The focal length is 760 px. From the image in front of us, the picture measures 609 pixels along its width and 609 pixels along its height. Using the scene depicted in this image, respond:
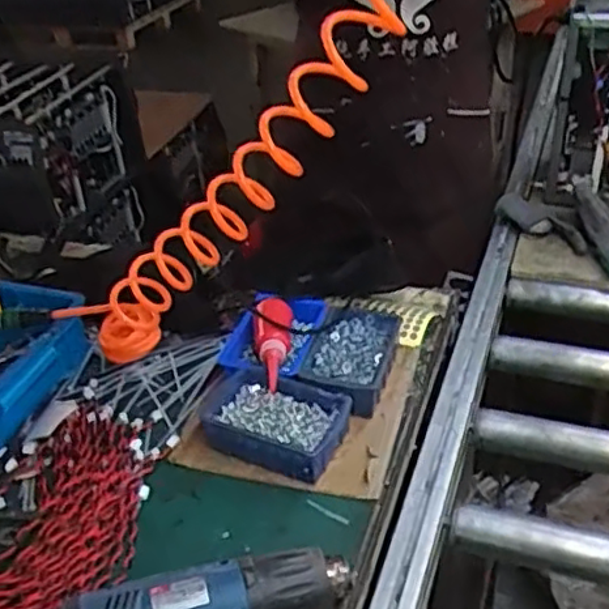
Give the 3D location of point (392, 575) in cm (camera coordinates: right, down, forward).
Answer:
(8.3, 25.6, 72.2)

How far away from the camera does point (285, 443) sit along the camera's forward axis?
80.4 cm

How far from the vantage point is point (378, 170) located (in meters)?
1.187

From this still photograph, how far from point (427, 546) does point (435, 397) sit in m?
0.230

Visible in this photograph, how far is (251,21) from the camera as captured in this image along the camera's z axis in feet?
7.574

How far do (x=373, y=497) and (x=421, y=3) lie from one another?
726 mm

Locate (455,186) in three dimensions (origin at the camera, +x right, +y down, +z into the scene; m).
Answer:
(0.247, -0.193, 1.250)

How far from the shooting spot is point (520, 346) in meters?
1.026

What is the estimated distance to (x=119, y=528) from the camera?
0.763 metres

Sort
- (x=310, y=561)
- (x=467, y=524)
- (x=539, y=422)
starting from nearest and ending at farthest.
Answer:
(x=310, y=561), (x=467, y=524), (x=539, y=422)

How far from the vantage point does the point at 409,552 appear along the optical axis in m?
0.742

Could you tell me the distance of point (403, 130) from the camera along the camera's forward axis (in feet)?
3.840

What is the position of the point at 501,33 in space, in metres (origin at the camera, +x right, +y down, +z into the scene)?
(0.607, -0.837, 2.365)

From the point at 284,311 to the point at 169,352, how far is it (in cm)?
16.8

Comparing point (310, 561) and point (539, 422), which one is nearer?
point (310, 561)

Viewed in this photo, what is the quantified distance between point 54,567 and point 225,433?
21.5 centimetres

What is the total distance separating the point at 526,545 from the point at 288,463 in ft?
0.838

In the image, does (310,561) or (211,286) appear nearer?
(310,561)

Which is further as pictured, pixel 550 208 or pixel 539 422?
pixel 550 208

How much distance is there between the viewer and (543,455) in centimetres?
90.0

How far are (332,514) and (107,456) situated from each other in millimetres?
256

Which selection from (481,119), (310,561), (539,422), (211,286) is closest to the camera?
(310,561)

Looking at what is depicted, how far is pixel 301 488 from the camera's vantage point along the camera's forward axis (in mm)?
801
